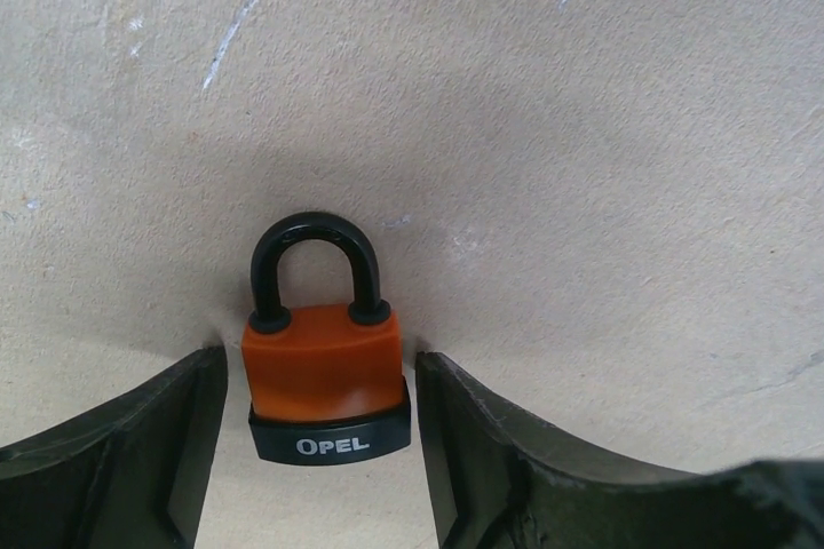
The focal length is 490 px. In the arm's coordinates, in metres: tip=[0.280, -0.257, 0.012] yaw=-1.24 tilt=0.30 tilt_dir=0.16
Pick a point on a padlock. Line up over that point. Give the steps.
Padlock: pixel (323, 349)
Where the gripper would land: (320, 359)
Offset right in the picture ≈ 0.001 m
Offset up in the picture ≈ 0.018 m
Picture right, in the arm's axes = (cos(yaw), sin(yaw)) = (cos(-1.24), sin(-1.24)) = (0.325, -0.946)
Picture up, in the arm's axes = (-sin(yaw), cos(yaw)) = (0.946, 0.325)
Move = offset right · picture right + offset up · picture up = 0.001 · (0.325, -0.946) + 0.018 · (0.946, 0.325) = (0.017, 0.005) m
Goal = tip + move = (0.280, -0.257) + (0.017, 0.005) = (0.297, -0.252) m
Distance to move = √(0.017² + 0.005²) = 0.018 m
Lined up already (within 0.02 m)? 0.018 < 0.02, so yes
